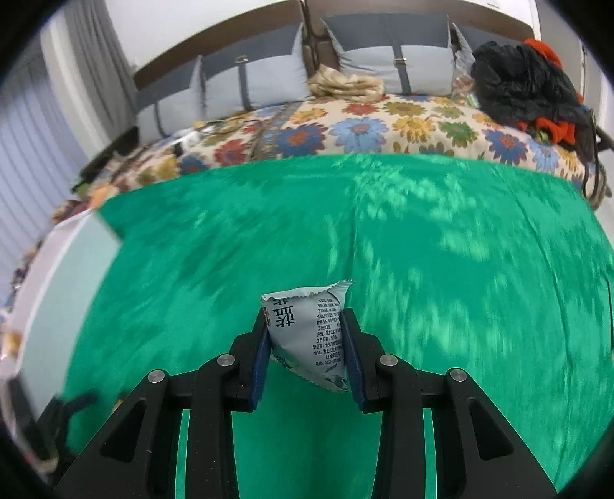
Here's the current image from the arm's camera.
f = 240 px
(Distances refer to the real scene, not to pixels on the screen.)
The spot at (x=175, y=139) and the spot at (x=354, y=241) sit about 117.0 cm from each other.
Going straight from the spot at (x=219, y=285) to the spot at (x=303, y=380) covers 14.8 cm.
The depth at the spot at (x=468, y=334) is 16.2 cm.
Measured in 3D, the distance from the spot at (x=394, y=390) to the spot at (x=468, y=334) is 15.6 cm.
